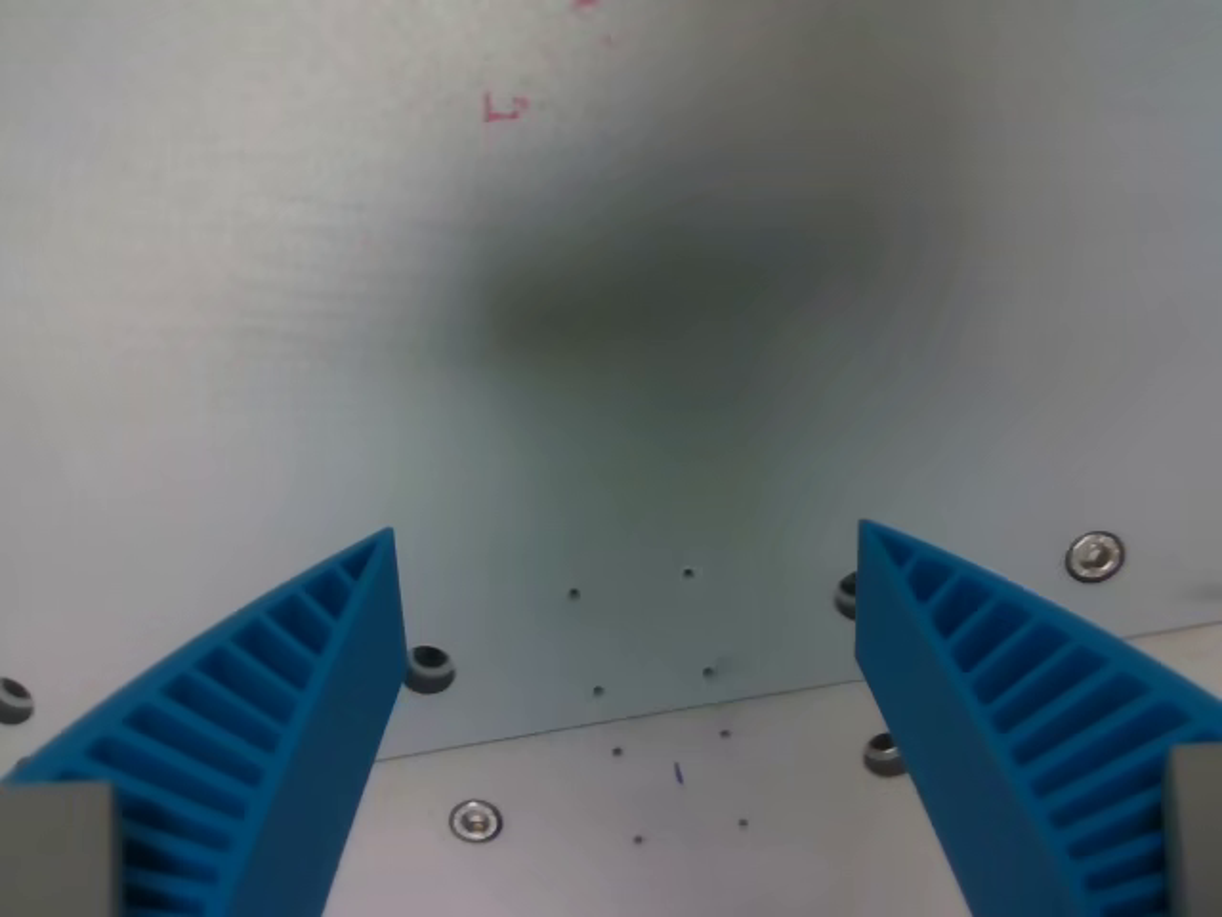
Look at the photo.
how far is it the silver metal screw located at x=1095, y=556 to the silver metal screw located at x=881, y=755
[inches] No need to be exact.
4
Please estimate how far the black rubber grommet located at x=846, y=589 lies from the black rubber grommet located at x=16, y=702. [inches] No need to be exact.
11
